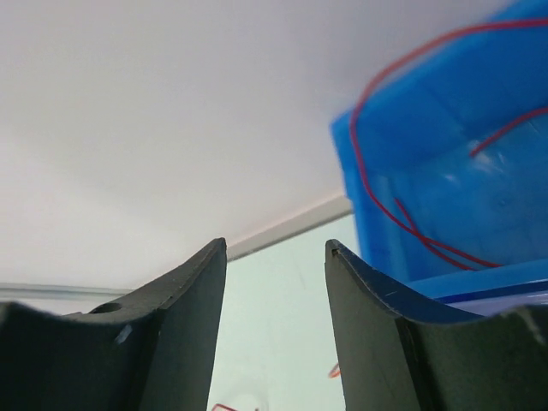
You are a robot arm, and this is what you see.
Operator: What depth would a depth sensor at the camera report for the point at column 98, row 133, in millimetres? Reply in plain English.
Robot: The camera's distance to the point at column 98, row 133 comes out to 287 millimeters.
Operator: Work out how far the point at column 319, row 177 is from the camera's viewpoint. (Unit: millimetres) Reply in plain English.
Robot: The image puts the point at column 319, row 177 at a depth of 372 millimeters.
Operator: How far from the camera would you say the point at column 376, row 156 is, in millimetres? Reply in plain English.
Robot: Measured from the camera, the point at column 376, row 156 is 315 millimeters away.
Operator: Determine whether the point at column 45, row 151 is positioned at a distance of less than 730 millimeters from the camera.
Robot: Yes.
Operator: Please identify which of the point at column 466, row 383 and the point at column 208, row 241 is nearest the camera. Reply in plain English.
Robot: The point at column 466, row 383 and the point at column 208, row 241 differ in depth, and the closer of them is the point at column 466, row 383.
Operator: What distance separates the point at column 475, row 29 from the camera, in millimetres? Reply in plain English.
Robot: In camera coordinates, the point at column 475, row 29 has a depth of 205 millimeters.
